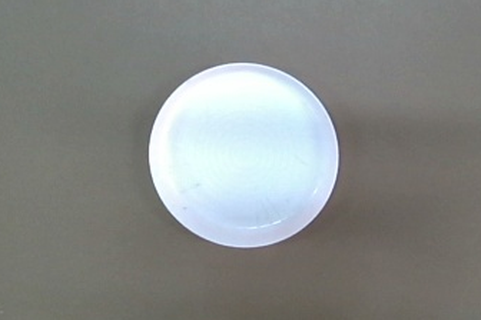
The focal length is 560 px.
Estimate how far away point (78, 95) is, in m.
0.547
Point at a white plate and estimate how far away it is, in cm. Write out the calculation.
Pixel: (244, 143)
Endpoints: (149, 155), (338, 155)
Apparent span = 338 - 149 = 189 px
Real span ≈ 18.6 cm
Depth = focal length * real span / apparent span = 560 * 18.6 / 189 = 55.1 cm
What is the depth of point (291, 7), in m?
0.530
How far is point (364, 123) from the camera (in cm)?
55.3
